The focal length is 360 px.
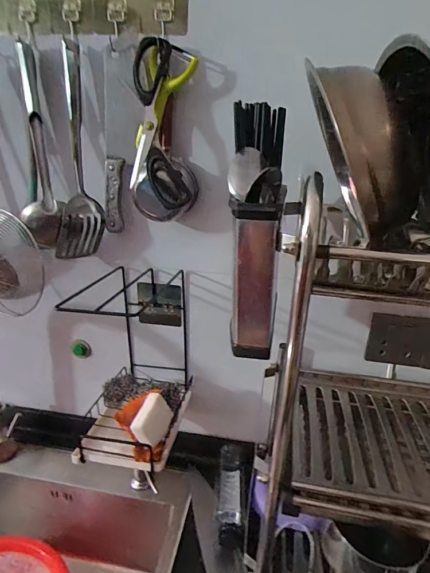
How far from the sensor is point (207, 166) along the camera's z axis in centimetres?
55.8

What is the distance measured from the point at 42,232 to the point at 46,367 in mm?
348

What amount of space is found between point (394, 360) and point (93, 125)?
0.603 meters

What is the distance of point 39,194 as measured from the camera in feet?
1.819

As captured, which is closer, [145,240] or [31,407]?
[145,240]

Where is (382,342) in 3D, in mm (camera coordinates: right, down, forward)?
(269, 90, 581)

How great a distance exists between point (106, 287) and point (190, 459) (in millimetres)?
406

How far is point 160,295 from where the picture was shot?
0.633 metres

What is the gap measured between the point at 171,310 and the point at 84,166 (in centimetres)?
27.6

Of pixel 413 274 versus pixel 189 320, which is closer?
pixel 413 274

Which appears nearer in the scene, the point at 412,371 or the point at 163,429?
the point at 163,429

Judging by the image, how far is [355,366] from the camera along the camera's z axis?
60.7cm

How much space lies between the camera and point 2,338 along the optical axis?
65.4cm

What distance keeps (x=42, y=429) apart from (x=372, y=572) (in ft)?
1.996

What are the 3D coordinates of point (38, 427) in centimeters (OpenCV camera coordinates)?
(-34.8, 27.9, 71.2)

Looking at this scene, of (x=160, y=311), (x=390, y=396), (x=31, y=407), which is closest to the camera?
(x=390, y=396)

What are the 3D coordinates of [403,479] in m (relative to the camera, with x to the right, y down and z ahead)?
(0.225, 0.230, 0.429)

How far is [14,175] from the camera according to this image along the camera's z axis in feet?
2.022

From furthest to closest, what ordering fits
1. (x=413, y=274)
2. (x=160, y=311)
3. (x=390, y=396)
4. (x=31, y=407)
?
1. (x=31, y=407)
2. (x=160, y=311)
3. (x=390, y=396)
4. (x=413, y=274)

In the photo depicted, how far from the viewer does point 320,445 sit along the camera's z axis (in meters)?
0.467

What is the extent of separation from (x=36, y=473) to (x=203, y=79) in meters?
0.799

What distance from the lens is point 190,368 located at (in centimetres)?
66.9

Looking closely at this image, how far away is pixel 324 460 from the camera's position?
44.8 centimetres
